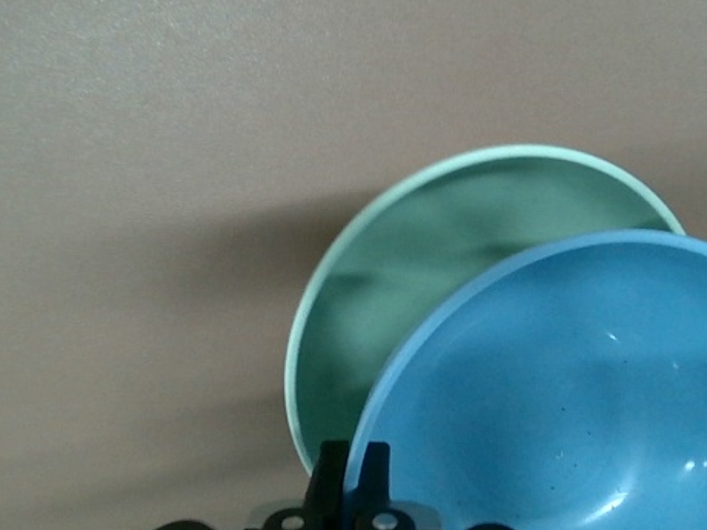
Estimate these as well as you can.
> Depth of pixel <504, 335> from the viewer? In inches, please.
Approximately 7 in.
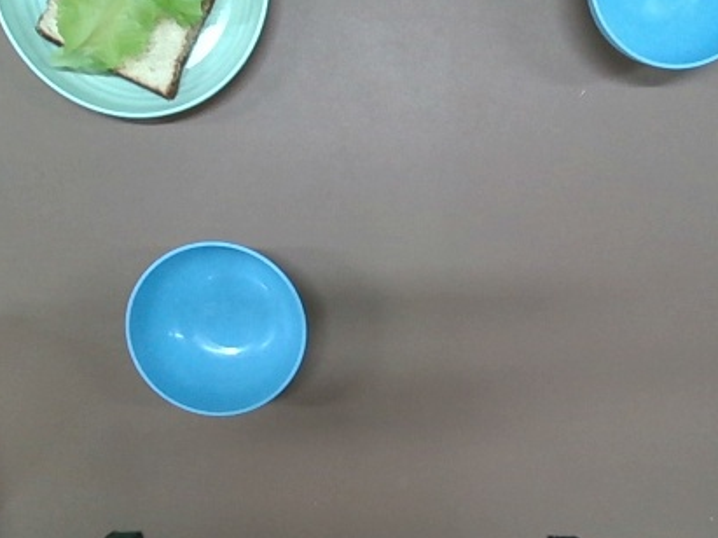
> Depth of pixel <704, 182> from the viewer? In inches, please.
Approximately 21 in.
